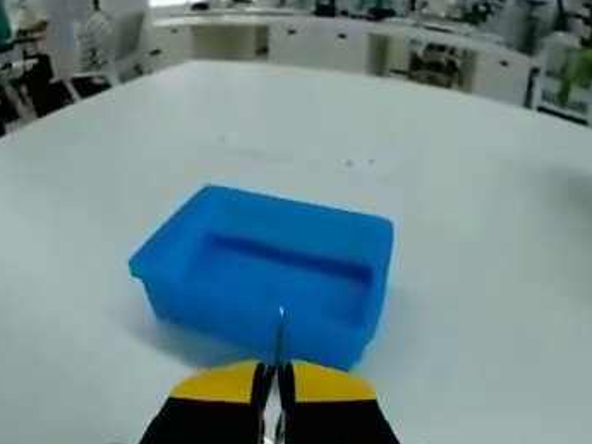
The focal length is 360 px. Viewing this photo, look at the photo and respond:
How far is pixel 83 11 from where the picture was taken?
3244 millimetres

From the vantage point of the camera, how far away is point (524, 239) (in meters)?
0.349

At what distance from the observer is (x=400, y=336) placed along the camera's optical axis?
0.833 ft

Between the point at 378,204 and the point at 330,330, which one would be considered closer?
the point at 330,330

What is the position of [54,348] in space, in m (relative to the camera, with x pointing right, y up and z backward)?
(-0.179, -0.101, -0.218)

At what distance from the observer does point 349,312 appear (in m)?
0.271

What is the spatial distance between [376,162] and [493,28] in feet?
16.697

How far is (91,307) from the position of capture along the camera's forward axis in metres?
0.257

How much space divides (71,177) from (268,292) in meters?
0.338

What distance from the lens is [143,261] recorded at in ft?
0.793

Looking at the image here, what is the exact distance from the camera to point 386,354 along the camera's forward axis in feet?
0.793

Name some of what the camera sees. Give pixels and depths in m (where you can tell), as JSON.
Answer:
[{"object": "tweezers", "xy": [275, 371]}, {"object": "container", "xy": [263, 271], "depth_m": 0.303}]

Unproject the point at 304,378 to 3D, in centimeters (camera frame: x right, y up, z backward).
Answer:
(0.3, -4.5, -9.8)

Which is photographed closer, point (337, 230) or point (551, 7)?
point (337, 230)

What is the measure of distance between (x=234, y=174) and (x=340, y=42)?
2.336 meters

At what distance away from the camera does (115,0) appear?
10.663ft

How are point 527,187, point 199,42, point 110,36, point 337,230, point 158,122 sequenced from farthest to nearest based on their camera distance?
point 199,42 > point 110,36 > point 158,122 > point 527,187 > point 337,230

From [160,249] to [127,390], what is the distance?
0.109m
